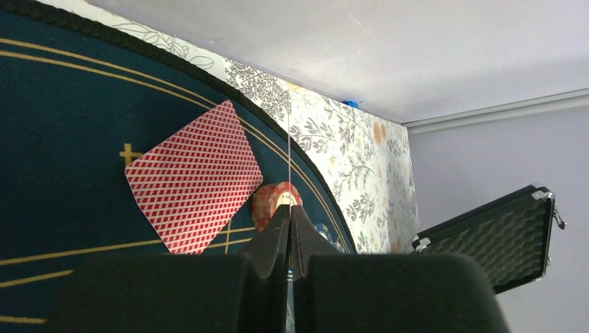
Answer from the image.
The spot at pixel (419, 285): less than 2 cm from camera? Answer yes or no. no
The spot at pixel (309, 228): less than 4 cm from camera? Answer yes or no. no
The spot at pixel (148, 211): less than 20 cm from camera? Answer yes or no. yes
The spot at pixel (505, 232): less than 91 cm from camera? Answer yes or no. yes
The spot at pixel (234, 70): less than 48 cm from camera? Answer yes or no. yes
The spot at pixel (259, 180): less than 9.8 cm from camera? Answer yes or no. no
